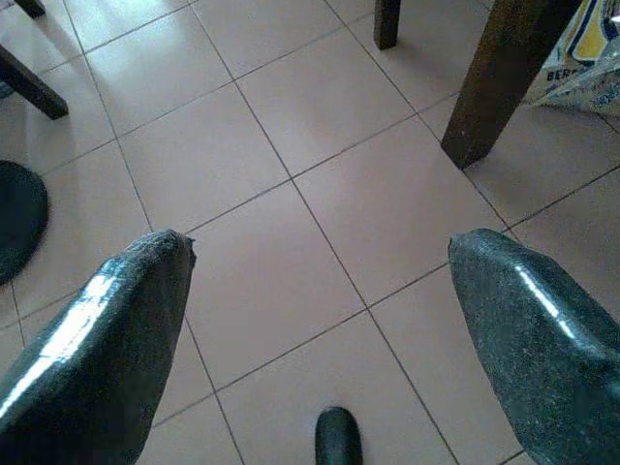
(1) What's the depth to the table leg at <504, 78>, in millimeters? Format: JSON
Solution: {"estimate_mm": 502}
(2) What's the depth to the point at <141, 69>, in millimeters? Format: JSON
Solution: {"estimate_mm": 918}
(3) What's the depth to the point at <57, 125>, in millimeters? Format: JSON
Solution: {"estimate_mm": 897}
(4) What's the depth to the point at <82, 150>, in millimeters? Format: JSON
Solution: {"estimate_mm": 864}
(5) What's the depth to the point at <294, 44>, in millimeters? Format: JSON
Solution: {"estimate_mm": 885}
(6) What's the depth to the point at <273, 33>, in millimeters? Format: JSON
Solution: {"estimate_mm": 903}
